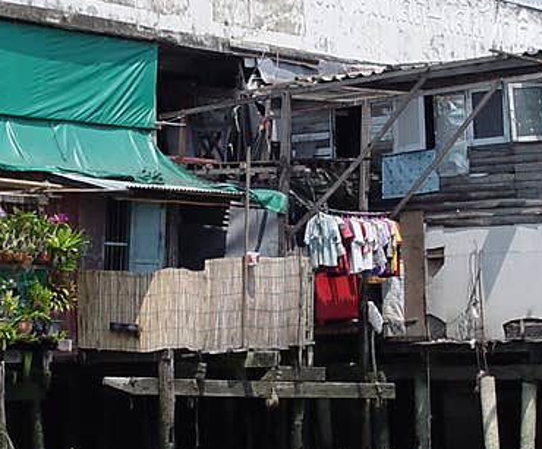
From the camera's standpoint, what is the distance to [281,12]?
2966 centimetres

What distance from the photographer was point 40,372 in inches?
739

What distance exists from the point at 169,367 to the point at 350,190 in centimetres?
686

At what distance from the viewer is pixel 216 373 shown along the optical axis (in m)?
20.6

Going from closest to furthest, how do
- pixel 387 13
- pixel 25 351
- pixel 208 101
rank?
1. pixel 25 351
2. pixel 208 101
3. pixel 387 13

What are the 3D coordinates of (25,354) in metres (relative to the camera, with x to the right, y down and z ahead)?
(-2.84, 1.51, 18.34)

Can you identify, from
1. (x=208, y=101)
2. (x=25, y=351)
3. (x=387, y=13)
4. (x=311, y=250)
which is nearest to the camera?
(x=25, y=351)

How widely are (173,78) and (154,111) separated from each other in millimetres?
3487

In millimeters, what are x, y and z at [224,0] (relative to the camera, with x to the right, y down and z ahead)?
(-832, -4038, 28636)

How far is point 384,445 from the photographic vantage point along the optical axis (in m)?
22.3

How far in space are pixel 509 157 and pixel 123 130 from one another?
19.1ft

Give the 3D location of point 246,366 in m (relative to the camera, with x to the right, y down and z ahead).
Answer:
(-0.31, 1.81, 20.23)

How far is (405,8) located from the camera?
1275 inches

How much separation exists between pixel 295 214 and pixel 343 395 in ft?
12.9

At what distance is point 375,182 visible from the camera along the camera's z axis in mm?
25348

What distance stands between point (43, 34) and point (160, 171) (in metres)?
2.46

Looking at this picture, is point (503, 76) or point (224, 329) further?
point (503, 76)

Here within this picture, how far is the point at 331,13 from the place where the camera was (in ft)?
100

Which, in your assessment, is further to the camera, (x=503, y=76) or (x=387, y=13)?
(x=387, y=13)

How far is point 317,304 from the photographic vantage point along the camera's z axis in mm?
22612

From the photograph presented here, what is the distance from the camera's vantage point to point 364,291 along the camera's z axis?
23010 millimetres

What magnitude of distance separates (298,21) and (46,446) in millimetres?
11215

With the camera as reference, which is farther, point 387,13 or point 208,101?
point 387,13
